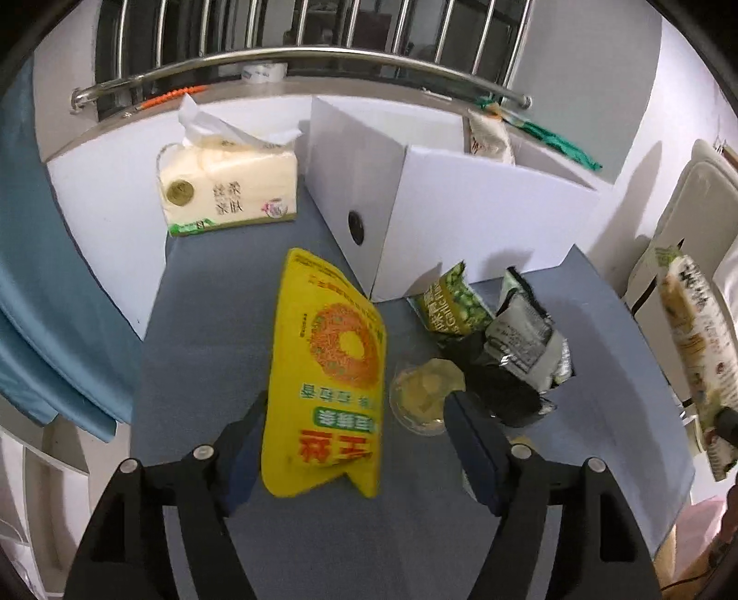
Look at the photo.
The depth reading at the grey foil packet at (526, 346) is 13.3 cm.
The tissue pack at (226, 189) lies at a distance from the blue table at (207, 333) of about 13.2 cm.
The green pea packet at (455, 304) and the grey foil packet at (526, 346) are 5.9 cm apart.
